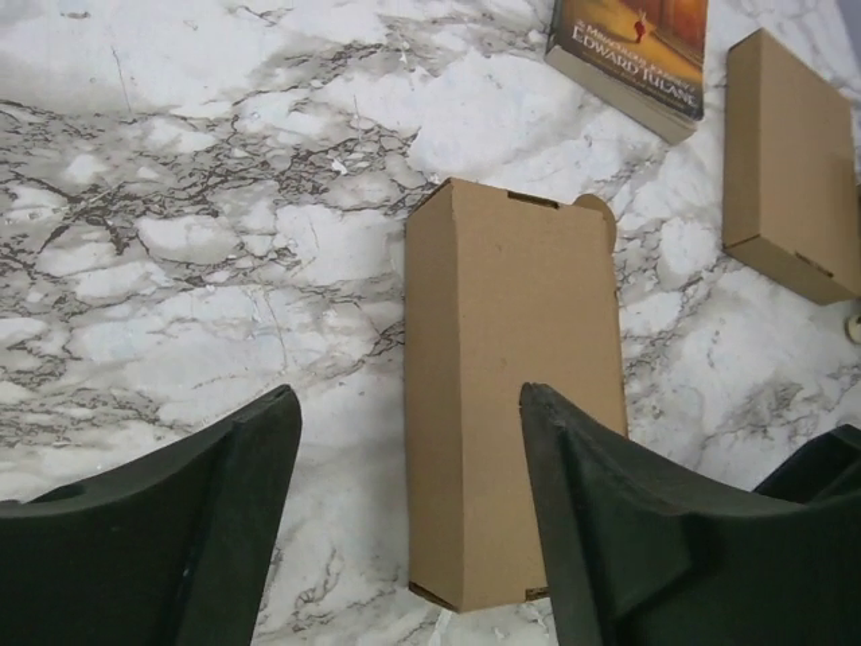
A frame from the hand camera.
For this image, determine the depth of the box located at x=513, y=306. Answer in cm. 23.6cm
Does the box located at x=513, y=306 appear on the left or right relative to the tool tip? Right
